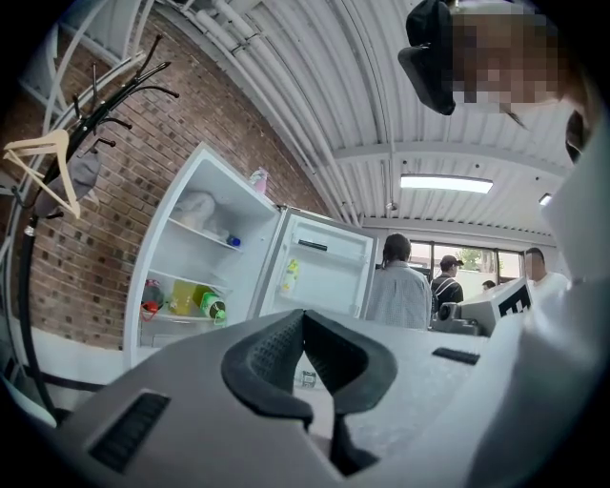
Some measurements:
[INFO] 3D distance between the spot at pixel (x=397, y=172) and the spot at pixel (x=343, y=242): 192.2 cm
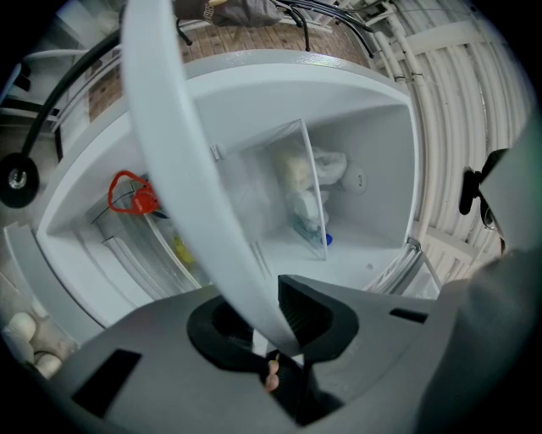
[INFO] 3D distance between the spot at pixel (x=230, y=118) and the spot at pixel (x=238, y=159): 34.0 cm
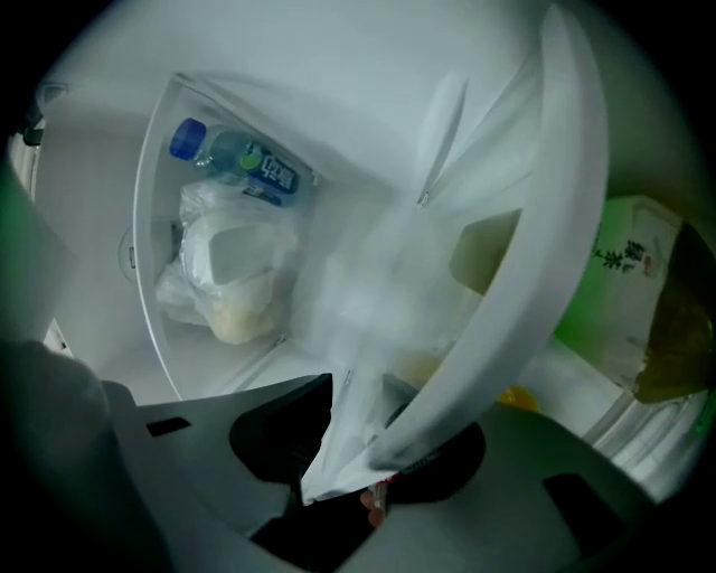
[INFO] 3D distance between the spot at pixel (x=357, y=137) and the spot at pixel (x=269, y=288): 26.0 cm
